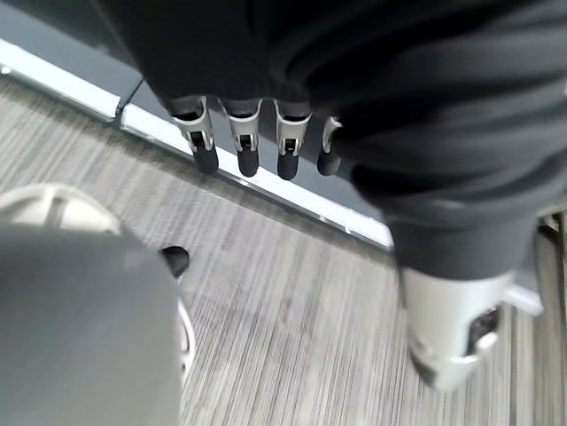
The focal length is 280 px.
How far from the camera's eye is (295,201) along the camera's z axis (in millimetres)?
553

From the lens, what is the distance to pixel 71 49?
1.432 ft

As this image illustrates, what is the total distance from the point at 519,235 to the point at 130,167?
65.0 cm

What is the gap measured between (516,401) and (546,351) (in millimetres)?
244

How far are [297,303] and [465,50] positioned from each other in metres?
0.636

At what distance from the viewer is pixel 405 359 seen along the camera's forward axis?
0.716 metres

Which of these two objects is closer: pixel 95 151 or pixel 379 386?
pixel 95 151

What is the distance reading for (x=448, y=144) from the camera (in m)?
0.045

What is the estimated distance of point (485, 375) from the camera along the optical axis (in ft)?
2.645

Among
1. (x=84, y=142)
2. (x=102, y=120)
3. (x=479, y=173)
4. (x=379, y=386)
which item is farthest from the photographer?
(x=379, y=386)

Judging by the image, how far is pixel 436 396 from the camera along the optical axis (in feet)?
2.374

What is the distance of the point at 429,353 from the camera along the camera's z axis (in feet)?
0.237

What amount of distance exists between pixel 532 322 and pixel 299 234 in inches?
35.58

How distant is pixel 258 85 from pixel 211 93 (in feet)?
0.061

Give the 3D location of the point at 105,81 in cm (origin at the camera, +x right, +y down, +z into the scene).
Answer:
(-29.3, -23.8, 44.5)

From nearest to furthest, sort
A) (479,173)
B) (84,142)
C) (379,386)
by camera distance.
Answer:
(479,173) → (84,142) → (379,386)

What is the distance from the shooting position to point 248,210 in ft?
2.130

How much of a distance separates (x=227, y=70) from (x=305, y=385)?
2.167 ft

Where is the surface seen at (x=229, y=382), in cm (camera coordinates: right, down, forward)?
(-11.9, 30.4, 55.5)

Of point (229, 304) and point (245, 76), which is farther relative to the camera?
point (229, 304)

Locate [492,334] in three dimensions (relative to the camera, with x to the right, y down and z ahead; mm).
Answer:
(46, 23, 62)

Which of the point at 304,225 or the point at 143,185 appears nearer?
the point at 143,185

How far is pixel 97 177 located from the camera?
1.784 feet
